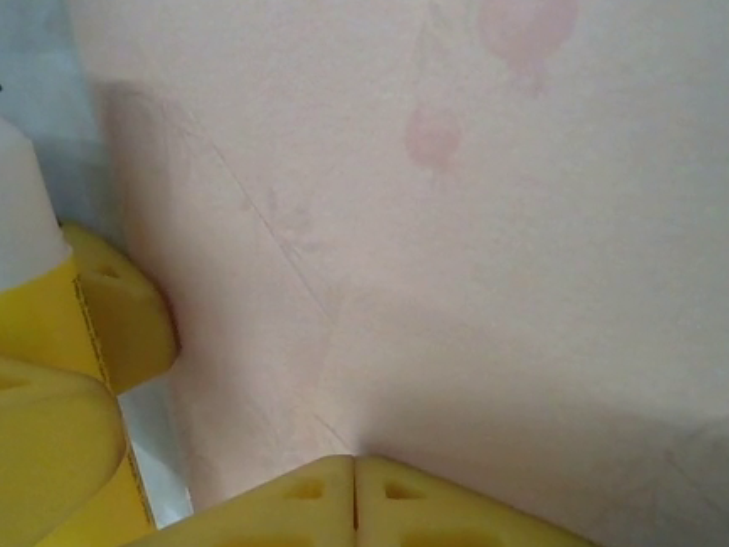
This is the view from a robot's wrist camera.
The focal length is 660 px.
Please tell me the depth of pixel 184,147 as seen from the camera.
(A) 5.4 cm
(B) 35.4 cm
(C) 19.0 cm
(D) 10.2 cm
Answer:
(D)
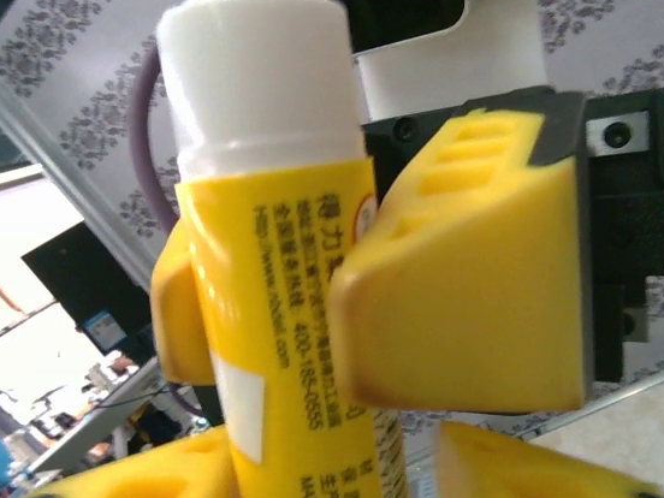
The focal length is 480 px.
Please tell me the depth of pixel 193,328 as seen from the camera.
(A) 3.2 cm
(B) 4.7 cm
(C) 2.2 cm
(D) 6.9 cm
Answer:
(D)
